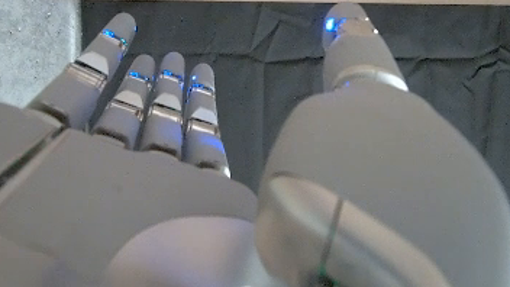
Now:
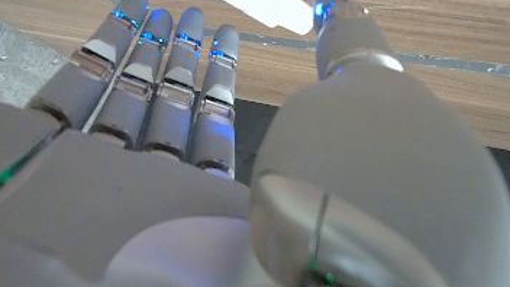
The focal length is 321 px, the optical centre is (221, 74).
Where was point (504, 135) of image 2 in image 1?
out of view
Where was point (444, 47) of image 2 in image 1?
out of view
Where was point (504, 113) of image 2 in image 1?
out of view
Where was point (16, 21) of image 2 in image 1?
out of view
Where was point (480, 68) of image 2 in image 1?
out of view
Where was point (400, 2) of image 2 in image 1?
out of view
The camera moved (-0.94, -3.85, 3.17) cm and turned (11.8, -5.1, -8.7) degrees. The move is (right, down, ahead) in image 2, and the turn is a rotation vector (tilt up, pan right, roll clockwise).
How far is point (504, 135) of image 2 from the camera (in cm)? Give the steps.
In image 1: out of view, so can't triangulate
Depth by eye ≈ 35.5 cm
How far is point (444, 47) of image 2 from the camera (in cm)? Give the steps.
In image 1: out of view, so can't triangulate
Depth by eye ≈ 20.5 cm
